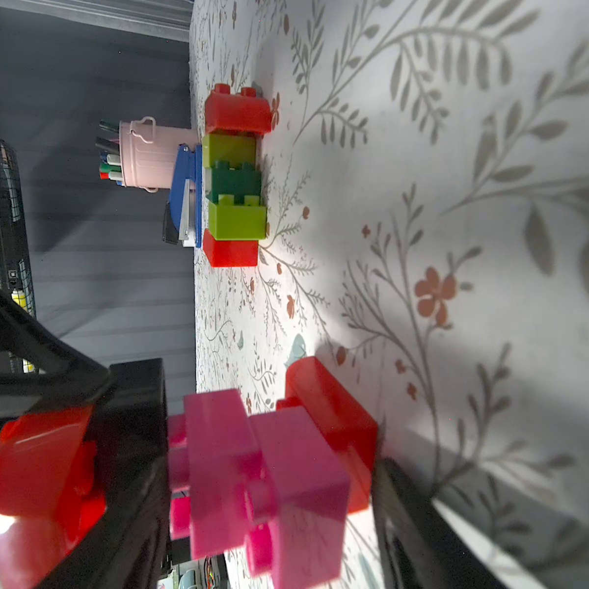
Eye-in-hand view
Input: How far is the pink block at (x=295, y=504) from where the fingertips are (mm)?
Output: around 17 millimeters
